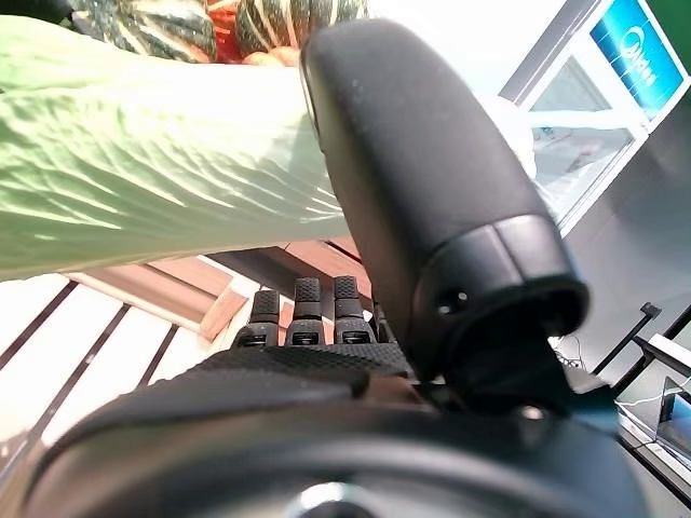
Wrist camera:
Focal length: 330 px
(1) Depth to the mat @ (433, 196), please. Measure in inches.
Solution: The camera can't see the mat from here.
(2) Tell me the distance from the viewpoint to the pale stalk @ (151, 183). Measure in inches.
Solution: I'd estimate 4.9 in.
(3) Which is at a greater distance from the camera, the spot at (549, 192) or the spot at (51, 101)?
Solution: The spot at (549, 192), I'd say.
